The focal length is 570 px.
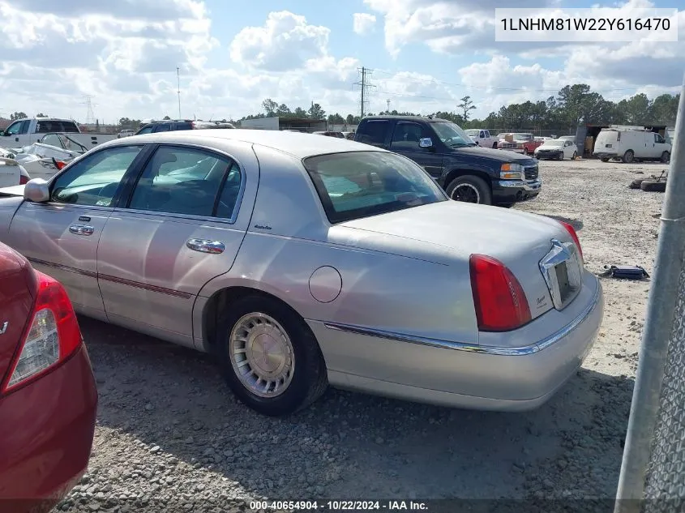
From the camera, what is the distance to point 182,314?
3.50 m

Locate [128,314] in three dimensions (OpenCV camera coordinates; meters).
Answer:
(-1.45, 0.39, 3.83)

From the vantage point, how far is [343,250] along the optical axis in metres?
2.88

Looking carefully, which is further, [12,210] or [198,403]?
[12,210]

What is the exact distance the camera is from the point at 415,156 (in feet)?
34.2

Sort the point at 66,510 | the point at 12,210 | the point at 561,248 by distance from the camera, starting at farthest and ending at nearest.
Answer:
the point at 12,210, the point at 561,248, the point at 66,510

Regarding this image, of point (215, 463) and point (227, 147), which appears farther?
point (227, 147)

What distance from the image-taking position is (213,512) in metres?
2.55

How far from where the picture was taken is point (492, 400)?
2.65 meters

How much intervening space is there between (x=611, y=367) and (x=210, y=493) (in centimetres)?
282

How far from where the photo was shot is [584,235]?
8.72 meters

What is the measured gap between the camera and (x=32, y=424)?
1885 mm

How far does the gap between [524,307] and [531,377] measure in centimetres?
32

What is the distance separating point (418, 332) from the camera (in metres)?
2.69

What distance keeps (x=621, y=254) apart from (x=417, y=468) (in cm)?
563

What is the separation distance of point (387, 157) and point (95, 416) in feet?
8.87

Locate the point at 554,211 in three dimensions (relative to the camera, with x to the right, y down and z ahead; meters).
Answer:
(4.38, -0.92, 11.68)

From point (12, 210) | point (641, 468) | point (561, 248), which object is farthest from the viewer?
point (12, 210)

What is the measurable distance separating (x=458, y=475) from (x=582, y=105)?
83360 mm

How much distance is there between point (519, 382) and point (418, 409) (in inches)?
38.2

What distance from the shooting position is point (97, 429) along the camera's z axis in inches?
126

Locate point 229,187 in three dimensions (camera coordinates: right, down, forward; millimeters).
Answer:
(-689, -421, 3463)

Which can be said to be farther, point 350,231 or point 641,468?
point 350,231
